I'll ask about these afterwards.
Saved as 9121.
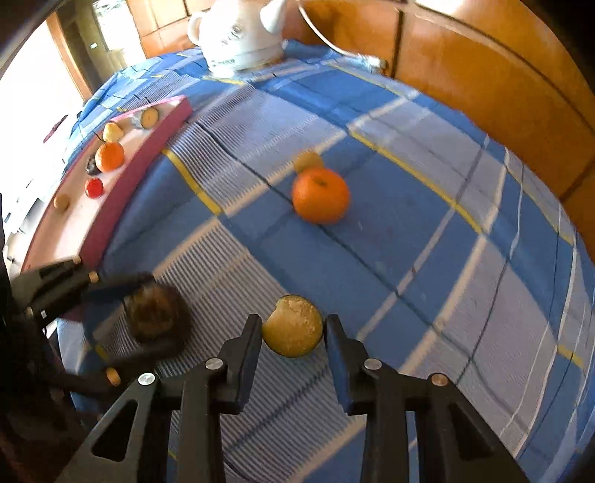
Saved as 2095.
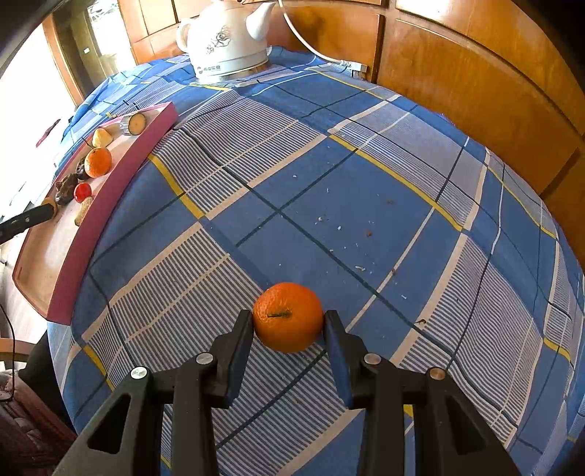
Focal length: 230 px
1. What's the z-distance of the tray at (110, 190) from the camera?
~16.8 centimeters
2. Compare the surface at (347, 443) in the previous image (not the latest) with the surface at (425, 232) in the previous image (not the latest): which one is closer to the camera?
the surface at (347, 443) in the previous image (not the latest)
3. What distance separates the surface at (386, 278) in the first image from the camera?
~15.0 centimeters
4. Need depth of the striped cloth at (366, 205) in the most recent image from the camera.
~17.7 centimeters
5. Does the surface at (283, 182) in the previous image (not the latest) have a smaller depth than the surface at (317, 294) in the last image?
nope
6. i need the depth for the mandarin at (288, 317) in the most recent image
~10.8 centimeters
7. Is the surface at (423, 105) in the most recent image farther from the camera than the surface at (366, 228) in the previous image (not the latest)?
yep
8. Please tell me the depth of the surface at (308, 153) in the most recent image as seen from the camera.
~20.4 centimeters
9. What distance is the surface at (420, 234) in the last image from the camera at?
~16.4 centimeters
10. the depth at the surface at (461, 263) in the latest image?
~15.0 centimeters
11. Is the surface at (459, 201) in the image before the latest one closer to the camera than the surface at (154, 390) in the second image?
nope
